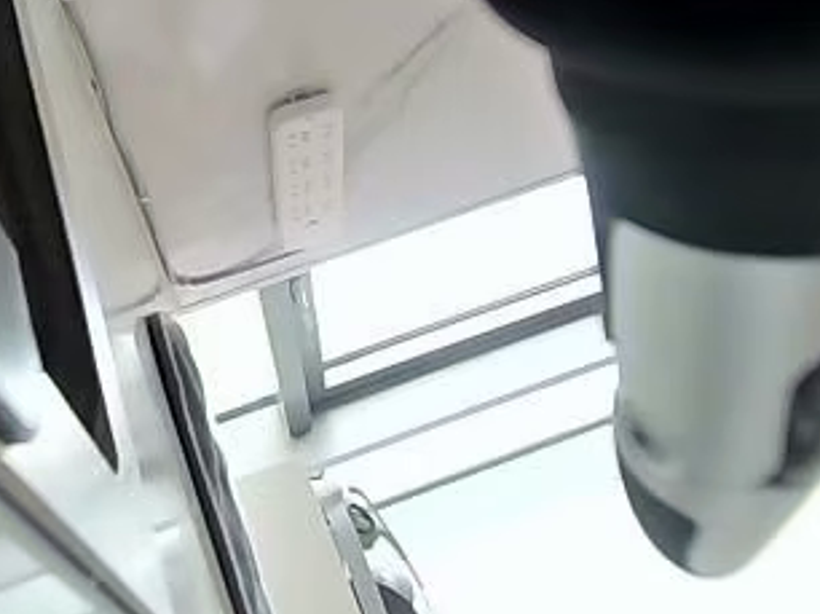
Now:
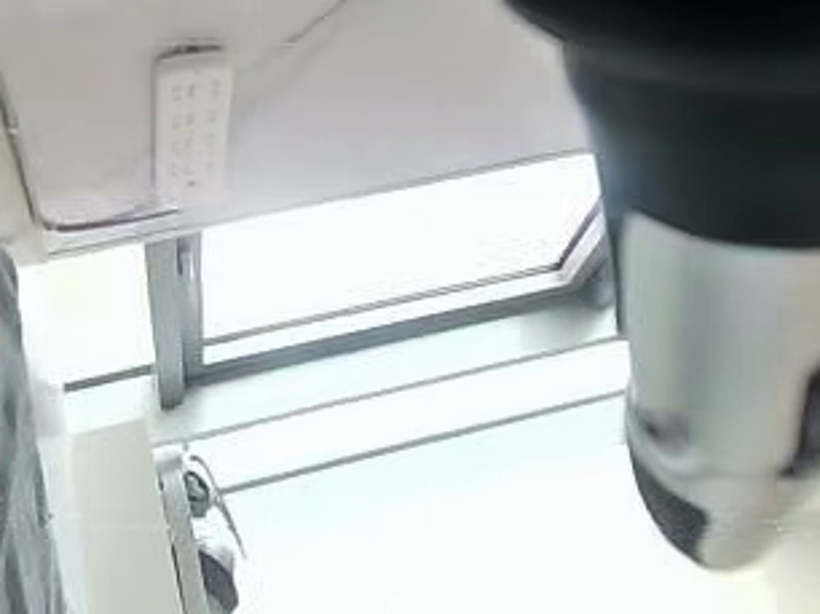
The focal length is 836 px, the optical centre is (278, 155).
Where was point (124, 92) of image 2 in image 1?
[241, 147]
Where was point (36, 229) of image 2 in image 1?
[170, 285]
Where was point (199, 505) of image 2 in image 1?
[367, 537]
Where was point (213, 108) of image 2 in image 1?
[326, 151]
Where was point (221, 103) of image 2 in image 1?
[333, 145]
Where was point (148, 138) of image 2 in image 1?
[267, 186]
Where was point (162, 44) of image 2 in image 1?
[272, 94]
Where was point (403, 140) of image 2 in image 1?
[511, 147]
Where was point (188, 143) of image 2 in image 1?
[307, 185]
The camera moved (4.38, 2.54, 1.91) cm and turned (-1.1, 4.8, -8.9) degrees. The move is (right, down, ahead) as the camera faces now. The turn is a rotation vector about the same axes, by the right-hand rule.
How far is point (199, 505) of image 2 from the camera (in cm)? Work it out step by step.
In image 1: (367, 537)
Lens distortion: small
With the camera's turn undone = (367, 537) rotated by (1.1, -4.8, 8.9) degrees = (238, 521)
Disparity in x = 238 - 199 = 39 px
Pixels from centre = 238 - 278 = -40 px
Depth = (focal length × move right - pixels from centre × move ahead) / disparity = (836 × 4.38 - (-40) × 1.91) / 39 = (3661.68 - (-76.4)) / 39 = 3738.08 / 39 = 95.8 cm
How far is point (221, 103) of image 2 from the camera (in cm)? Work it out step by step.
In image 1: (333, 145)
Lens distortion: small
With the camera's turn undone = (333, 145) rotated by (1.1, -4.8, 8.9) degrees = (265, 132)
Disparity in x = 265 - 221 = 44 px
Pixels from centre = 265 - 278 = -13 px
Depth = (focal length × move right - pixels from centre × move ahead) / disparity = (836 × 4.38 - (-13) × 1.91) / 44 = (3661.68 - (-24.83)) / 44 = 3686.51 / 44 = 83.8 cm
